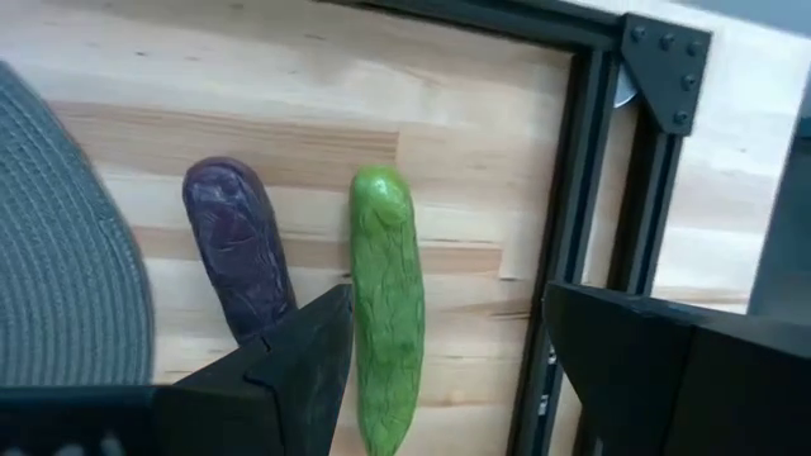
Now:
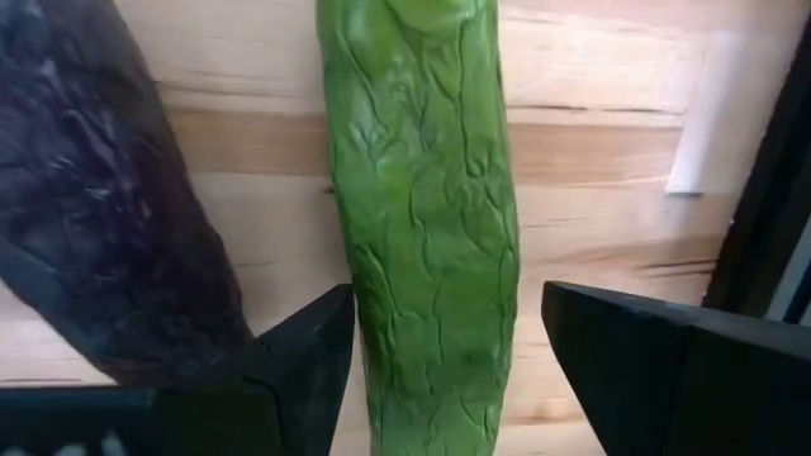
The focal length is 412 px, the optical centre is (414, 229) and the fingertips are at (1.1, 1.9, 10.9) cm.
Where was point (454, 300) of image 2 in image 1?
[399, 320]
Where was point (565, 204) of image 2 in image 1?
[453, 283]
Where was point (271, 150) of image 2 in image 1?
[319, 257]
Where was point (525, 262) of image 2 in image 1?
[431, 309]
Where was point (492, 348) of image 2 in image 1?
[414, 342]
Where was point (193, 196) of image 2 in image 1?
[288, 277]
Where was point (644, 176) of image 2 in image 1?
[487, 270]
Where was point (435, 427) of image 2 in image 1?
[390, 382]
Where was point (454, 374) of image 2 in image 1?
[398, 353]
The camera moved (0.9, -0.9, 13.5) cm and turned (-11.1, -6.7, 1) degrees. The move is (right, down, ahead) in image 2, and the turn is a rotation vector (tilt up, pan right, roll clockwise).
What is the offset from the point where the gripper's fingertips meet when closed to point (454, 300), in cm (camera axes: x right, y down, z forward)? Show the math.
Same point in image 1: (399, 320)
Lens distortion: small
With the camera's turn undone = (399, 320) rotated by (11.1, 6.7, -1) degrees = (448, 239)
Parallax in y = 239 − 300 = -61 px
Pixels from centre = 239 − 229 = 10 px
Depth = (focal length × move down − pixels from centre × move ahead) / parallax = (412 × (-0.9) − 10 × 13.5) / (-61) = (-370.8 − 135) / (-61) = -505.8 / (-61) = 8.3 cm
Right of the camera = (x − centre x) × depth / focal length = (454 − 414) × 8.3 / 412 = 0.8 cm
Down from the camera = (y − centre y) × depth / focal length = (300 − 229) × 8.3 / 412 = 1.4 cm
From the fingertips = (right, down, depth) − fingertips = (0.8, 1.4, 8.3) − (1.1, 1.9, 10.9) = (-0.3, -0.5, -2.6) cm
Would the fingertips close on that exact spot? maybe
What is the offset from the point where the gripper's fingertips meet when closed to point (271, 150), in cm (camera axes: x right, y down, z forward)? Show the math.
Same point in image 1: (319, 257)
Lens distortion: small
With the camera's turn undone = (319, 257) rotated by (11.1, 6.7, -1) degrees = (368, 178)
Parallax in x = 368 − 271 = 97 px
Pixels from centre = 368 − 414 = -46 px
Depth = (focal length × move right − pixels from centre × move ahead) / parallax = (412 × 0.9 − (-46) × 13.5) / 97 = (370.8 − (-621)) / 97 = 991.8 / 97 = 10.2 cm
Right of the camera = (x − centre x) × depth / focal length = (271 − 414) × 10.2 / 412 = -3.5 cm
Down from the camera = (y − centre y) × depth / focal length = (150 − 229) × 10.2 / 412 = -2.0 cm
From the fingertips = (right, down, depth) − fingertips = (-3.5, -2.0, 10.2) − (1.1, 1.9, 10.9) = (-4.6, -3.9, -0.7) cm
Would the fingertips close on that exact spot? no
